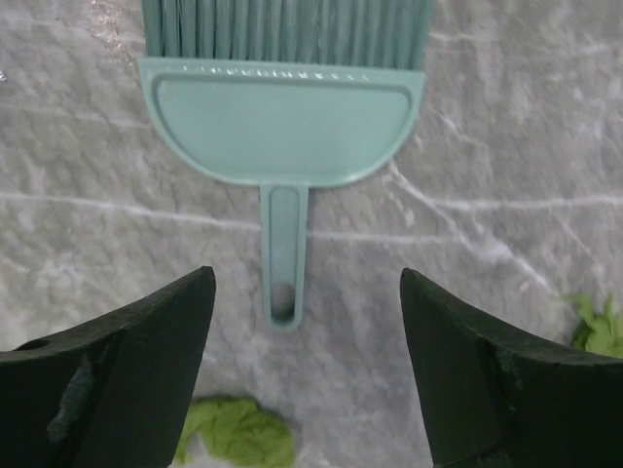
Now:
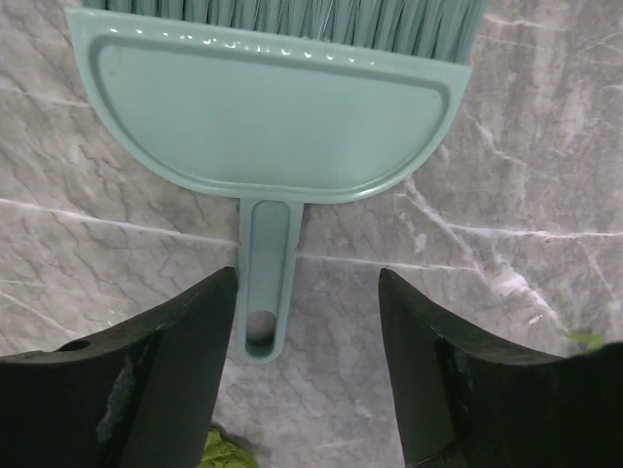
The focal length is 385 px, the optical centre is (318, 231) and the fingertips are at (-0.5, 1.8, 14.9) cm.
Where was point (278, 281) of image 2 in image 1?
[295, 256]
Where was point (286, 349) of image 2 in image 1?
[307, 321]
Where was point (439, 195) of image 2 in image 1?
[419, 176]
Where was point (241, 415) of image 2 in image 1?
[273, 388]
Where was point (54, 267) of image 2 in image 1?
[123, 254]
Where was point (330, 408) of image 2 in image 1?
[351, 379]
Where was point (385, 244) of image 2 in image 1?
[380, 220]
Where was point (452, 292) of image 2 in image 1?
[444, 262]
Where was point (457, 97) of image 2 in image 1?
[417, 96]
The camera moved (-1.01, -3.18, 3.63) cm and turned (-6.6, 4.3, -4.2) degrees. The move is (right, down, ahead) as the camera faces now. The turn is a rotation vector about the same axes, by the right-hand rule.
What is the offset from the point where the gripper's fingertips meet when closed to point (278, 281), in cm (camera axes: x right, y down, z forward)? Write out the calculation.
Same point in image 1: (295, 256)
Lens distortion: small
With the camera's turn undone = (295, 256) rotated by (6.6, -4.3, 4.2) degrees = (266, 209)
Shift in y = 209 − 281 = -72 px
Pixels from centre = 209 − 231 = -22 px
Depth = (focal length × move down − pixels from centre × move ahead) / shift = (385 × (-3.18) − (-22) × 3.63) / (-72) = (-1224.3 − (-79.86)) / (-72) = -1144.44 / (-72) = 15.9 cm
Right of the camera = (x − centre x) × depth / focal length = (278 − 318) × 15.9 / 385 = -1.7 cm
Down from the camera = (y − centre y) × depth / focal length = (281 − 231) × 15.9 / 385 = 2.1 cm
Offset = (right, down, depth) − fingertips = (-1.7, 2.1, 15.9) − (-0.5, 1.8, 14.9) = (-1.2, 0.3, 1.0) cm
If I closed now, would that point be between the fingertips? yes
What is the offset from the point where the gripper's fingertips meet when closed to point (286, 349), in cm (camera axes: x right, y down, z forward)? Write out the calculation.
Same point in image 1: (307, 321)
Lens distortion: small
With the camera's turn undone = (307, 321) rotated by (6.6, -4.3, 4.2) degrees = (274, 274)
Shift in y = 274 − 349 = -75 px
Pixels from centre = 274 − 231 = 43 px
Depth = (focal length × move down − pixels from centre × move ahead) / shift = (385 × (-3.18) − 43 × 3.63) / (-75) = (-1224.3 − 156.09) / (-75) = -1380.39 / (-75) = 18.4 cm
Right of the camera = (x − centre x) × depth / focal length = (286 − 318) × 18.4 / 385 = -1.5 cm
Down from the camera = (y − centre y) × depth / focal length = (349 − 231) × 18.4 / 385 = 5.6 cm
Offset = (right, down, depth) − fingertips = (-1.5, 5.6, 18.4) − (-0.5, 1.8, 14.9) = (-1.0, 3.8, 3.5) cm
If I closed now, would that point be between the fingertips? no
